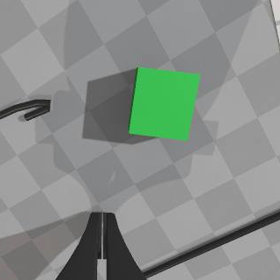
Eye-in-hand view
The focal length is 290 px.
I'd like the distance from the camera to point (41, 119). In centimetres, please. Tell me briefly.
14.1 cm or so.
Tell me how far into the scene point (61, 163) sits, measured from the camera. In centimetres, please. Tell me briefly.
Roughly 14.7 cm from the viewpoint.
What's the camera's distance to the block @ (163, 103) in centimetres? Answer in a sentence.
That's 12.5 cm.
How far from the camera would you say point (108, 143) is in centimetres? Tell me briefly.
Roughly 14.6 cm.
Distance of point (97, 53) from the lens in centimetres? Tell me briefly.
13.7 cm or so.
Say the depth of point (216, 128). In centimetres, please. Answer in a sentence.
It's about 14.9 cm away.
Tell me the distance from the camera to point (3, 16). In centimetres, please. Answer in a sentence.
Its depth is about 13.0 cm.
